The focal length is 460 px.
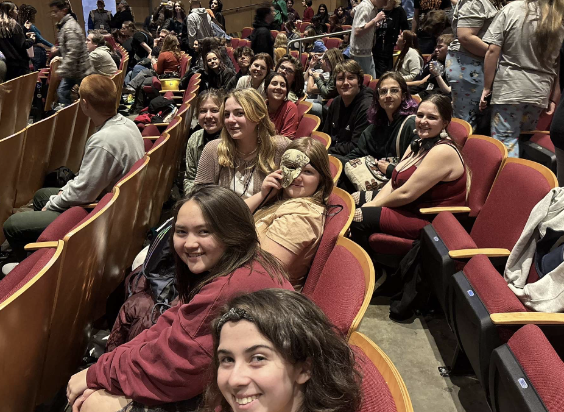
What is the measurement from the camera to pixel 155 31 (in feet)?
34.3

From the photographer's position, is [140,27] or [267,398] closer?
[267,398]

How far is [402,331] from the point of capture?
2.20 metres

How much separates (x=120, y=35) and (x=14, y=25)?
3.85 m

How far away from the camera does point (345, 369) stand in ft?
3.07

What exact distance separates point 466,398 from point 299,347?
120 centimetres

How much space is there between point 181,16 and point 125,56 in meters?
3.73

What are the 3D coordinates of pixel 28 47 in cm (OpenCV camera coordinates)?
(-355, -223, 661)

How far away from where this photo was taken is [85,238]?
5.12ft

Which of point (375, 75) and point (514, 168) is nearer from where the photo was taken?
point (514, 168)

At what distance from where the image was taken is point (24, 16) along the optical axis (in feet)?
23.8

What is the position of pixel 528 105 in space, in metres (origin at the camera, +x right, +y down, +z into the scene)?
(1.45, -0.59, 2.67)

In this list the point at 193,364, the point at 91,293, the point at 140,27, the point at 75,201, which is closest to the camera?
the point at 193,364

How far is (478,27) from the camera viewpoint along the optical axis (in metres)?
2.90

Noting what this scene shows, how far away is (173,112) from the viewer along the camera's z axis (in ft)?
14.2

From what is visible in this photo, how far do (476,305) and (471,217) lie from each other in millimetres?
960

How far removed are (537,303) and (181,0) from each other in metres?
13.2

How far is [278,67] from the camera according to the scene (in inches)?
162

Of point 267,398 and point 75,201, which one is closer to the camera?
point 267,398

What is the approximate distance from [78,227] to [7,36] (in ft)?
18.2

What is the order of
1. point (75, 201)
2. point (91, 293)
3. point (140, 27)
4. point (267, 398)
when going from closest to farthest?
point (267, 398)
point (91, 293)
point (75, 201)
point (140, 27)

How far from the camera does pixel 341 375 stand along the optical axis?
920 mm

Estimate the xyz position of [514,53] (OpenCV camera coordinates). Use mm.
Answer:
(1330, -871, 2592)
